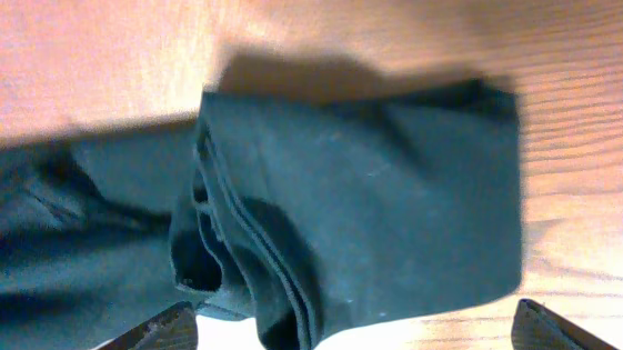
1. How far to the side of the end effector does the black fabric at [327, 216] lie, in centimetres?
left: 1.3 cm
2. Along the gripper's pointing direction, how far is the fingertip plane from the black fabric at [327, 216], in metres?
about 0.088 m
